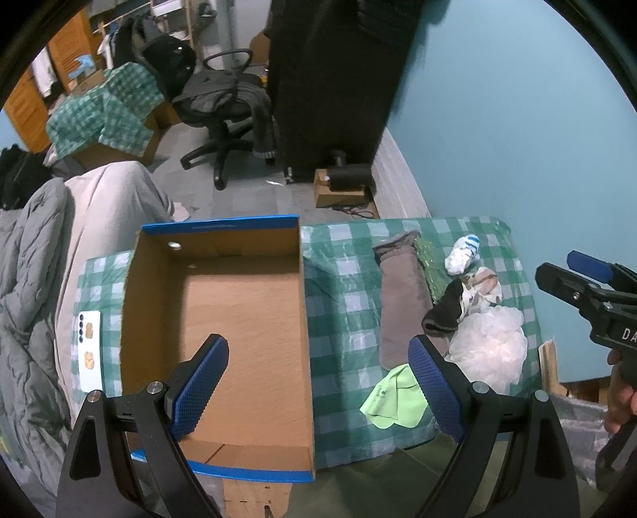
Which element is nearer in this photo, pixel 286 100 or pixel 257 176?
pixel 286 100

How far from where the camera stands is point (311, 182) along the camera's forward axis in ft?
4.368

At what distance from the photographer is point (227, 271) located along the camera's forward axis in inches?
14.51

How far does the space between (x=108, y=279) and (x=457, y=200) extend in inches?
35.78

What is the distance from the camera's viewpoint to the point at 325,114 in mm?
875

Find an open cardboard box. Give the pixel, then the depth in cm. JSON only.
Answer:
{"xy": [239, 319], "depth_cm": 34.5}

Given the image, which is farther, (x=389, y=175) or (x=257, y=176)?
(x=257, y=176)

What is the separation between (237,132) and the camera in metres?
1.290

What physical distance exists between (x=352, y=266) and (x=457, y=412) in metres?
0.334

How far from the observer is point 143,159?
124.0 centimetres

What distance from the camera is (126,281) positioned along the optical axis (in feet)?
0.780

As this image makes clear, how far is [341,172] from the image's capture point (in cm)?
111.9

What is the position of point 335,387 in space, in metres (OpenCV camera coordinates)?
(0.027, 0.170, 0.321)

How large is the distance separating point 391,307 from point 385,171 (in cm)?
94.3

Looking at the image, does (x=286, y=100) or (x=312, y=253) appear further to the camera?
(x=286, y=100)

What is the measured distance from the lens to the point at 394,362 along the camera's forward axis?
1.054ft

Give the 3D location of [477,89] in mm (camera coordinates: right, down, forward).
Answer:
(418, -468, 402)

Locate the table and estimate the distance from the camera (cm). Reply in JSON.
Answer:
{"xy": [342, 287], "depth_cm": 37.7}

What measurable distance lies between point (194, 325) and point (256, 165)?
1.252 metres
